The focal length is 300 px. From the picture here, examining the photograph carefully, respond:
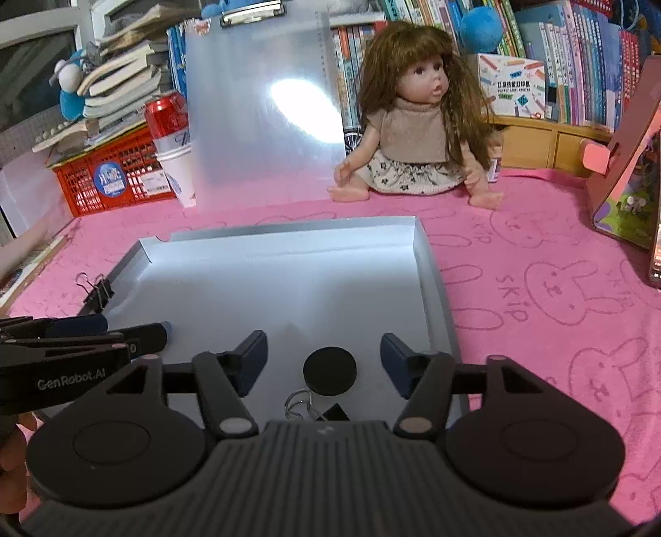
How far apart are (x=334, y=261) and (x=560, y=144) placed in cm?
42.4

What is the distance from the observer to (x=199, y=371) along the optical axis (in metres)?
0.08

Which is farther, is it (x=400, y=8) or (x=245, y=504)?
(x=400, y=8)

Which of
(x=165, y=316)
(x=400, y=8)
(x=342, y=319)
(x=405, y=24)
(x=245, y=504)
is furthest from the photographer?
(x=400, y=8)

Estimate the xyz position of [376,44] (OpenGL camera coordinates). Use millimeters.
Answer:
(59, 256, -293)

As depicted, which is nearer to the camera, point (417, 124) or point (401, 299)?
point (401, 299)

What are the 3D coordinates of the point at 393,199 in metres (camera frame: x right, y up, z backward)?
(0.084, 0.080, -0.376)

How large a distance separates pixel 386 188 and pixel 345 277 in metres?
0.18

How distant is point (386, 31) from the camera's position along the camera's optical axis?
0.29 m

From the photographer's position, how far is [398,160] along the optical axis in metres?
0.39

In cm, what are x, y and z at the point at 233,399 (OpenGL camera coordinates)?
(-2.2, -3.2, -6.6)

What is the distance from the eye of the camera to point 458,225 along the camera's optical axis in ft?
1.03

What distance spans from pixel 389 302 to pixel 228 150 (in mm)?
322

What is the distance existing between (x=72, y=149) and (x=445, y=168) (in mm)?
732

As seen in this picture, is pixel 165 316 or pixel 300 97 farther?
pixel 300 97

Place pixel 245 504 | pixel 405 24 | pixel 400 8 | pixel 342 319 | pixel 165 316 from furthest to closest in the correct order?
pixel 400 8 → pixel 405 24 → pixel 165 316 → pixel 342 319 → pixel 245 504

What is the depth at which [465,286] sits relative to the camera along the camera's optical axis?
24.0 cm

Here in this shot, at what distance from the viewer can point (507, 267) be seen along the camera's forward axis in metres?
0.25

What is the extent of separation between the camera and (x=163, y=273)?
29.8 centimetres

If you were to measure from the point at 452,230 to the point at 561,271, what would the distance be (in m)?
0.12

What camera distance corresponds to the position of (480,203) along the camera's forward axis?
334mm

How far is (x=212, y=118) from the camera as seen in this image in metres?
0.40

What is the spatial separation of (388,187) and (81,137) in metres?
0.62
